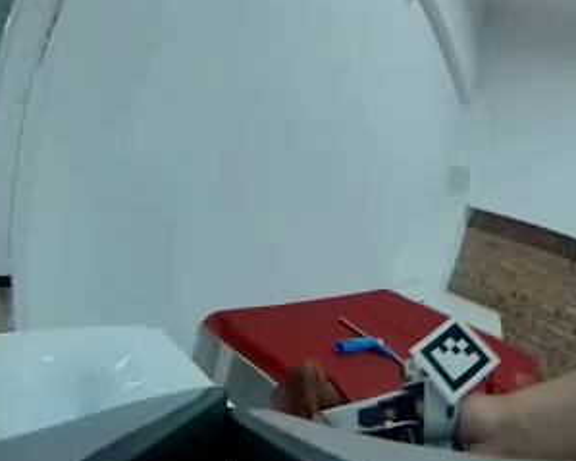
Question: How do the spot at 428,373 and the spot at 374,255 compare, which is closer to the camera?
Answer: the spot at 428,373

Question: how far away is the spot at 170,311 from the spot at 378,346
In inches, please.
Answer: 20 inches

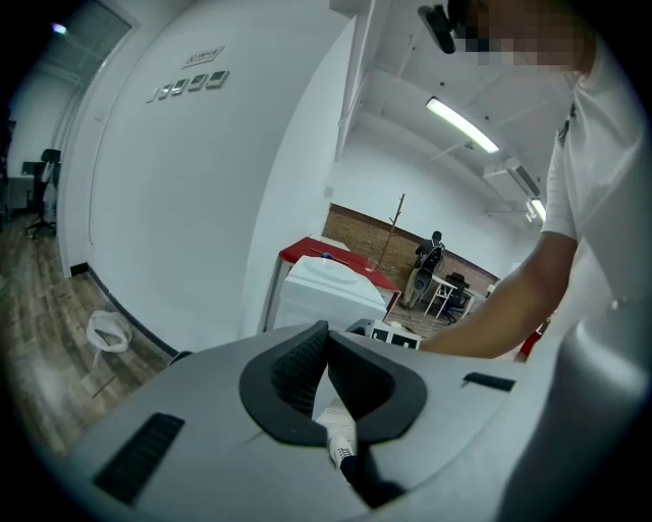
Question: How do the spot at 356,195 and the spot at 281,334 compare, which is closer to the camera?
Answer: the spot at 281,334

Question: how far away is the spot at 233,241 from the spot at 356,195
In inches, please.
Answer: 106 inches

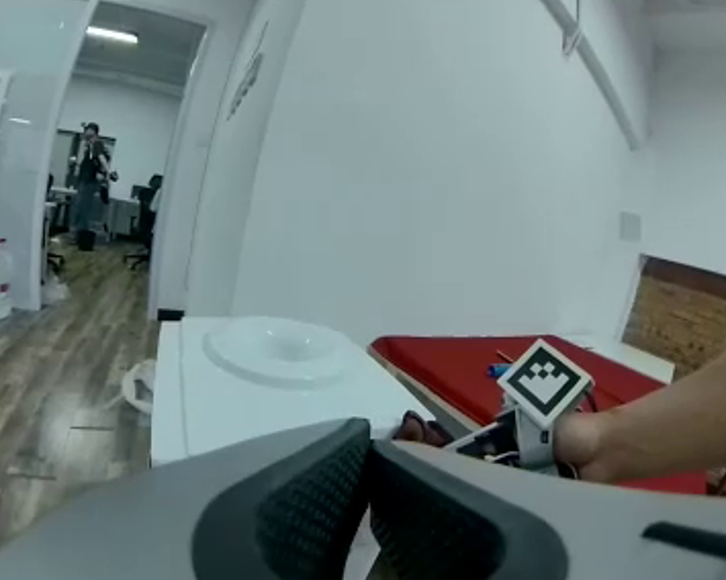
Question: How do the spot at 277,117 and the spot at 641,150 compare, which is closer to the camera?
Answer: the spot at 277,117

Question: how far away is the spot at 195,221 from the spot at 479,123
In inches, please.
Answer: 82 inches

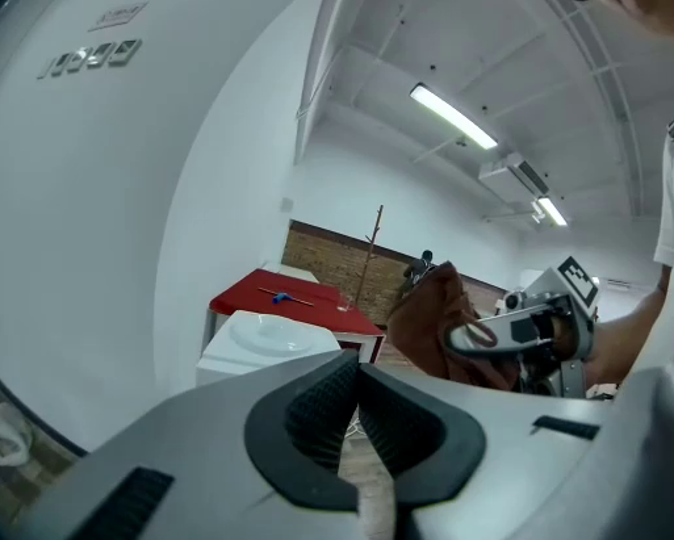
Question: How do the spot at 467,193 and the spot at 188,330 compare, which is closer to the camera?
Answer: the spot at 188,330

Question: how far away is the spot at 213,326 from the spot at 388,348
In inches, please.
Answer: 99 inches

